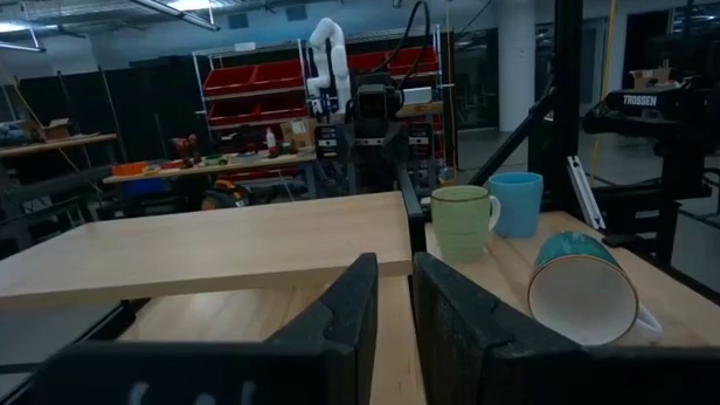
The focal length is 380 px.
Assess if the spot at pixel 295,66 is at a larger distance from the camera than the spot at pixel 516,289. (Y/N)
Y
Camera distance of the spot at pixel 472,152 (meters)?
4.21
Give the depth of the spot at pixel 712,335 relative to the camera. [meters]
0.36
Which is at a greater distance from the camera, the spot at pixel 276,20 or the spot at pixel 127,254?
spot at pixel 276,20
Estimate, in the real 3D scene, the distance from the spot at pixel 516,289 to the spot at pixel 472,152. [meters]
3.92
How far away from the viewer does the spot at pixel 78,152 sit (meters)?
4.07
